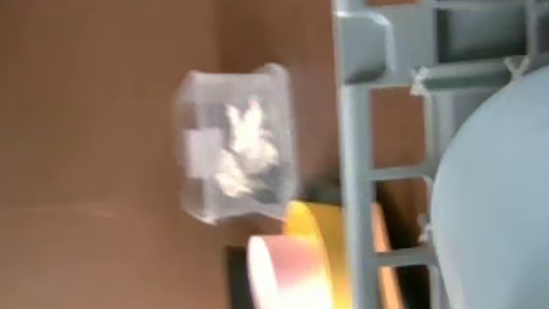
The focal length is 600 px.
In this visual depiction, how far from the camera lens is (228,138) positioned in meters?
0.858

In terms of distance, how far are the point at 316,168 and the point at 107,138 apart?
542 millimetres

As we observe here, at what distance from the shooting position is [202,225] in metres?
1.110

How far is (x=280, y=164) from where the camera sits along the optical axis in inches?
29.33

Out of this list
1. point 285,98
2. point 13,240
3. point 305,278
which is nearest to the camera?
point 305,278

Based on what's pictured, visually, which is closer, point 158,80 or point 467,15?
point 467,15

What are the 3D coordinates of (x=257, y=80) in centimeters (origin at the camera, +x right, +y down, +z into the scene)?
(-2.3, -9.3, 74.7)

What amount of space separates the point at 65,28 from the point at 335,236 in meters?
0.745

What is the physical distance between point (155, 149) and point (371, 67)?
2.812 feet

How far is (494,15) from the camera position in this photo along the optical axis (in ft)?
0.910

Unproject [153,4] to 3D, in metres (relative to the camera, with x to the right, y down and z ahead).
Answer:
(-0.226, -0.278, 1.079)

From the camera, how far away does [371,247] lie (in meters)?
0.279

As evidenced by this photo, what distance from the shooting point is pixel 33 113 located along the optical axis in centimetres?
102.2

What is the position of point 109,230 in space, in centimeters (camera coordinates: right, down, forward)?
(-30.4, 14.0, 106.7)

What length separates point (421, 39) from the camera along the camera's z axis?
27.2 centimetres

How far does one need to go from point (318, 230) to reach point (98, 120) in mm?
675

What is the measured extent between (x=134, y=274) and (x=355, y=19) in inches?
35.86

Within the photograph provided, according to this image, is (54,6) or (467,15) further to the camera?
(54,6)

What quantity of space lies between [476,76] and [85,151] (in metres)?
0.892

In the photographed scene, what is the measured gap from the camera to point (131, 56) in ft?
3.509

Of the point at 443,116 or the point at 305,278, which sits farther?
the point at 305,278

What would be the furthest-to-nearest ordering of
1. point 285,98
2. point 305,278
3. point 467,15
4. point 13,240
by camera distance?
point 13,240 → point 285,98 → point 305,278 → point 467,15

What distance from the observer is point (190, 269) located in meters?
1.107
